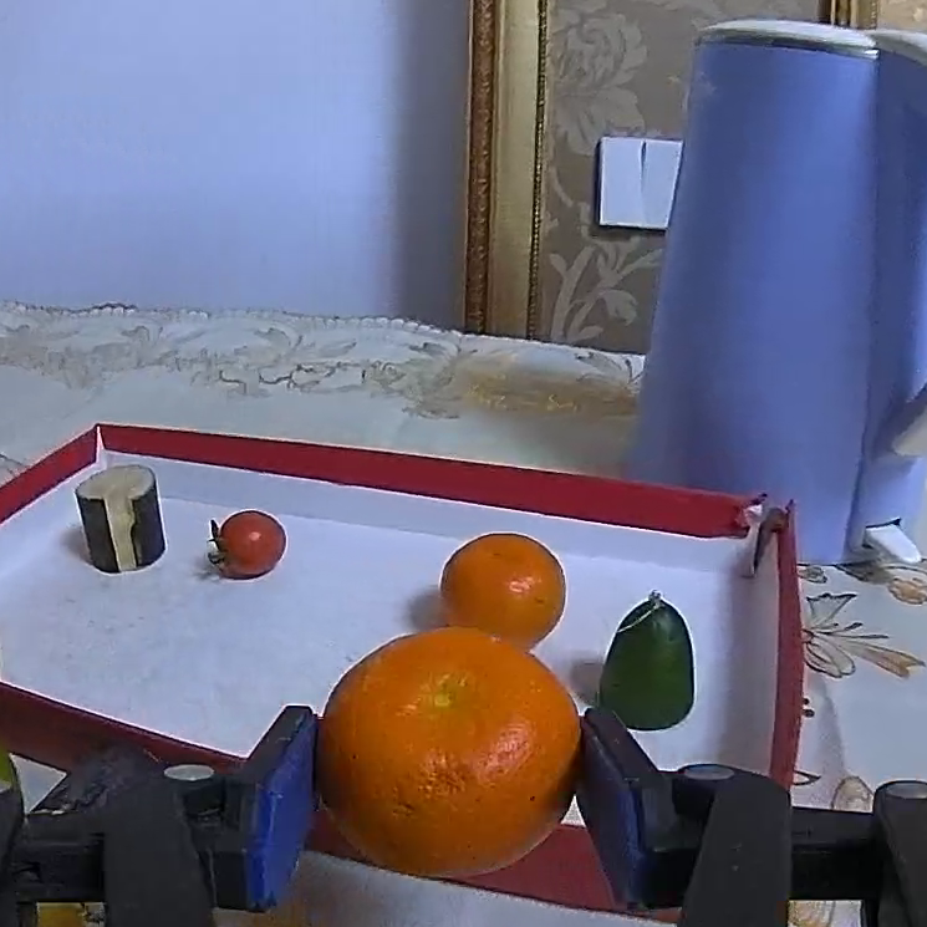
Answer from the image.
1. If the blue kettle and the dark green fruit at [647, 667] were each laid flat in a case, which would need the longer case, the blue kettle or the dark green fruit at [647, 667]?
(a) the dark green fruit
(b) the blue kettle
(b)
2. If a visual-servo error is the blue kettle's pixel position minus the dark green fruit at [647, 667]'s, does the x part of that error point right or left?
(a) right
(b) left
(a)
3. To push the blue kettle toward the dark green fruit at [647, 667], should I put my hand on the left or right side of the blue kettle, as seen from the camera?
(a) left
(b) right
(b)
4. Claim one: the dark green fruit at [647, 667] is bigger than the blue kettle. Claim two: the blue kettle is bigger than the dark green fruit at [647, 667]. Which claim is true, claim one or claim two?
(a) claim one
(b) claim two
(b)
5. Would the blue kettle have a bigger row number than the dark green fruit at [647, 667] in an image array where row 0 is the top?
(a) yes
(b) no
(b)
